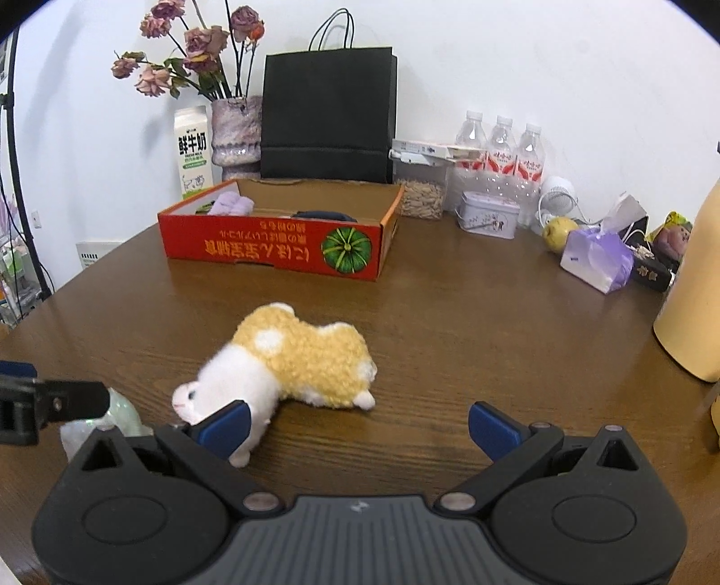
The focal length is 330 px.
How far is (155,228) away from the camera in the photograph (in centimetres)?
56.1

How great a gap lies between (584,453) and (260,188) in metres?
0.643

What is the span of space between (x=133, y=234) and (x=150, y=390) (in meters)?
0.942

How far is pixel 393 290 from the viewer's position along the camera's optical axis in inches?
14.93

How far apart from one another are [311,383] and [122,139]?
103.4 centimetres

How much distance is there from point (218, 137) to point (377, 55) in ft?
1.150

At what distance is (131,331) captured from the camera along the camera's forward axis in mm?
299

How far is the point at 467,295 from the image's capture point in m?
0.382

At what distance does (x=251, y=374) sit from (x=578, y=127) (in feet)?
2.470

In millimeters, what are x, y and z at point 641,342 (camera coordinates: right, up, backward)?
(362, -23, -317)

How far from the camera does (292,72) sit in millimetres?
482

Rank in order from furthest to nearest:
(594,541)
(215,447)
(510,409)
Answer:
(510,409) > (215,447) > (594,541)

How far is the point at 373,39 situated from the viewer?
0.497m

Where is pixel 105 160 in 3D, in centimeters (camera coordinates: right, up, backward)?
(-82.9, 53.3, -74.8)

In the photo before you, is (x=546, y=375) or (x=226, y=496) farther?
(x=546, y=375)

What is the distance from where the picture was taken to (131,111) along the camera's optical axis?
64.7cm

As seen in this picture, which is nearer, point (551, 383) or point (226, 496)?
point (226, 496)

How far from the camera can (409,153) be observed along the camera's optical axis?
0.533m

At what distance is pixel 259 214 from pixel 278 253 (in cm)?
25.7

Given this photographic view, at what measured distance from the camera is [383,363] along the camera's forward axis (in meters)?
0.281

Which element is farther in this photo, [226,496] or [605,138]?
[605,138]

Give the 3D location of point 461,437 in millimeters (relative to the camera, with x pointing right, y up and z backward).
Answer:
(72, -80, -220)

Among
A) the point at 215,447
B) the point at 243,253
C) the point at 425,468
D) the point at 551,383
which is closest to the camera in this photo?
the point at 215,447
